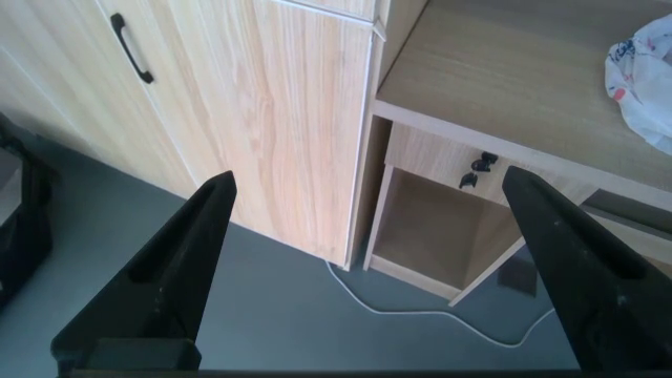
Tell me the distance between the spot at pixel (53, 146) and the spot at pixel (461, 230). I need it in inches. Just about 59 inches.
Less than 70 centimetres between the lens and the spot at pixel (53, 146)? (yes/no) No
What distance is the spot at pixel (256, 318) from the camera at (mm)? 1000 millimetres from the camera.
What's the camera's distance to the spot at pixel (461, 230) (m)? Somewhere near 1.02 metres.
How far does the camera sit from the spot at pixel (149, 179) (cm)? Its depth is about 103 centimetres.
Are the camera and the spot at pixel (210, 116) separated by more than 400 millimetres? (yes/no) Yes
